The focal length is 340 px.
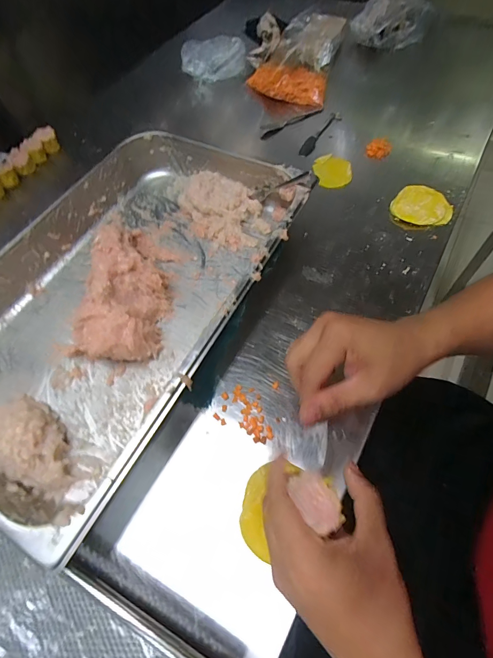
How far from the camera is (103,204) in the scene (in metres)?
0.539

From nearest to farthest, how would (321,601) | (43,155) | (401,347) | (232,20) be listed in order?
(321,601)
(401,347)
(43,155)
(232,20)

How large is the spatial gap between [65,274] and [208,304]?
0.222 meters

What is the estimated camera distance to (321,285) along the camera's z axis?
466 millimetres

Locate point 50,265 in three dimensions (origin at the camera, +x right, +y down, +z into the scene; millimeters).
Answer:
(-289, -93, 501)

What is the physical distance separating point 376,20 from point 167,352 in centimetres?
84.9

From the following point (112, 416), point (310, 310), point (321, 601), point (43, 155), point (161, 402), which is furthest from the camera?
point (43, 155)

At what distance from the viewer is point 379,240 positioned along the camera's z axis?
499mm

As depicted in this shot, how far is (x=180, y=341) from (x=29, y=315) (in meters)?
0.221

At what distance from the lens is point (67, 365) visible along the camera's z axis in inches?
16.99

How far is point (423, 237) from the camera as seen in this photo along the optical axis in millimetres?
498

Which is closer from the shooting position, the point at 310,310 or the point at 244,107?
the point at 310,310

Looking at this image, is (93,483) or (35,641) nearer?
(35,641)

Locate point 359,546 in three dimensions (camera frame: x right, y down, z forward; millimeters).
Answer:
(73, 142, 222)

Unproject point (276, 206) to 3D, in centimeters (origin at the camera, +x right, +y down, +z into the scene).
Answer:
(4.5, -18.8, 52.1)

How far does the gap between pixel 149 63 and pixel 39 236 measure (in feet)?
1.695

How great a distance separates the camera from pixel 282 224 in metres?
0.428

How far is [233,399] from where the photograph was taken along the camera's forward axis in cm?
40.1

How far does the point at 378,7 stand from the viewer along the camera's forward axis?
73.9 cm

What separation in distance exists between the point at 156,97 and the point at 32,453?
0.803 meters

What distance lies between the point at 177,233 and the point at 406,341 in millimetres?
378

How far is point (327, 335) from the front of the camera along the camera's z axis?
0.269 meters

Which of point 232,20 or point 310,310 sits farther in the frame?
point 232,20
